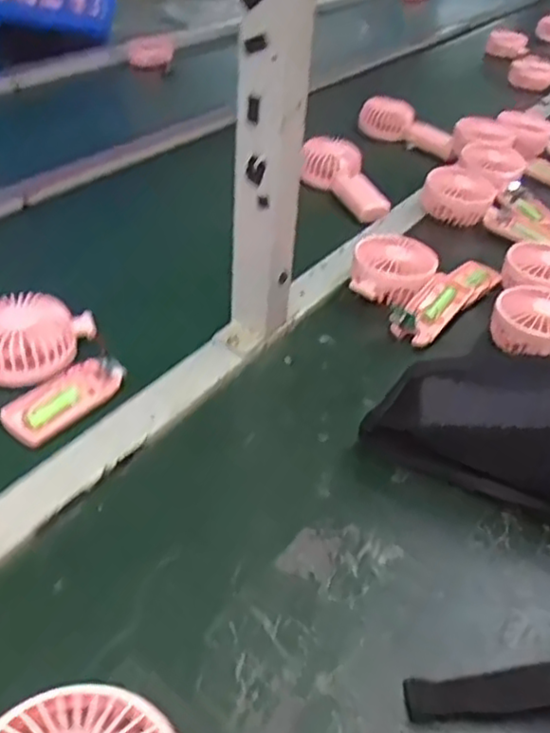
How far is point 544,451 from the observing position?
0.497 metres

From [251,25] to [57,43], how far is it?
39.21 inches

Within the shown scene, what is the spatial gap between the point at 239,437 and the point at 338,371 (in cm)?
12.7

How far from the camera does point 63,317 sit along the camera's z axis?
607mm

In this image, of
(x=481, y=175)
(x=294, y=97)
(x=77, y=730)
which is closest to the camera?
(x=77, y=730)

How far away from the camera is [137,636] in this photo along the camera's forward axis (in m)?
0.422

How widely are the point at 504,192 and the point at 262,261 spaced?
445 mm

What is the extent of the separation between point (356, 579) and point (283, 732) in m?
0.111

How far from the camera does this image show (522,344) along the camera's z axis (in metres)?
0.640

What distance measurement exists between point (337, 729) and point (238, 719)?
2.18 inches

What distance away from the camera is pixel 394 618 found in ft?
1.437

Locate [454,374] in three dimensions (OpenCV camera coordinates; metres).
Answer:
(0.135, 0.006, 0.512)

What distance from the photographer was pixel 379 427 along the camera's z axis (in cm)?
52.9

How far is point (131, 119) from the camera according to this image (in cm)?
136.6

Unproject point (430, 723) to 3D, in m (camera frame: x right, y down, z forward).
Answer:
(0.088, 0.201, 0.385)

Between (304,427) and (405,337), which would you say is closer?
(304,427)

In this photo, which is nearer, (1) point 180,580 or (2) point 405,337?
(1) point 180,580

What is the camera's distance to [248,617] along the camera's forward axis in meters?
0.434

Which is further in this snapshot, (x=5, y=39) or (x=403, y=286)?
(x=5, y=39)

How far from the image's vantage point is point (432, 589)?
1.486 ft

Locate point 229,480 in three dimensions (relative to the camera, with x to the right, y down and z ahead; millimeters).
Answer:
(-34, 85, 516)

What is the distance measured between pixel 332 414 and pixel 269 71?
276 millimetres

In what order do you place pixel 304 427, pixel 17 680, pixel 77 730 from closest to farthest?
pixel 77 730, pixel 17 680, pixel 304 427
